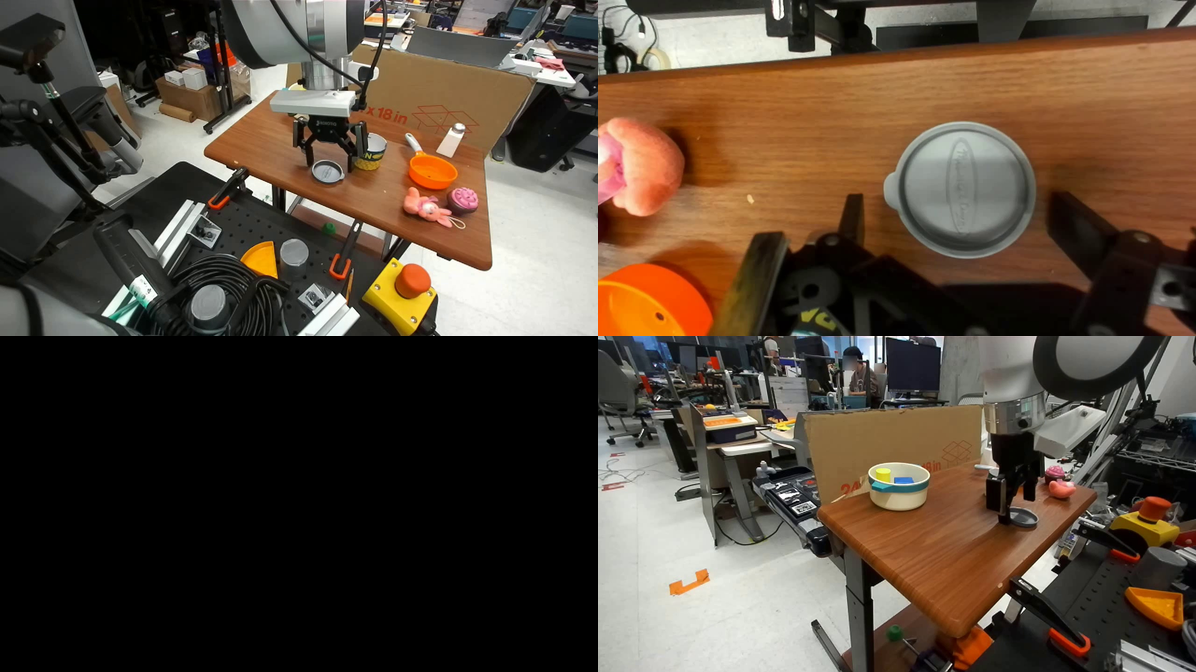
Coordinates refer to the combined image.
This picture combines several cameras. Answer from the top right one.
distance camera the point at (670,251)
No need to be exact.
Approx. 22 cm
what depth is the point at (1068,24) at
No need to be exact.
Approx. 71 cm
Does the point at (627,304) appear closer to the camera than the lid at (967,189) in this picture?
No
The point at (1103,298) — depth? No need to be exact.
Approx. 8 cm
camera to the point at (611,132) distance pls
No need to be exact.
Approx. 18 cm
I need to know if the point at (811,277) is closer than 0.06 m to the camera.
No
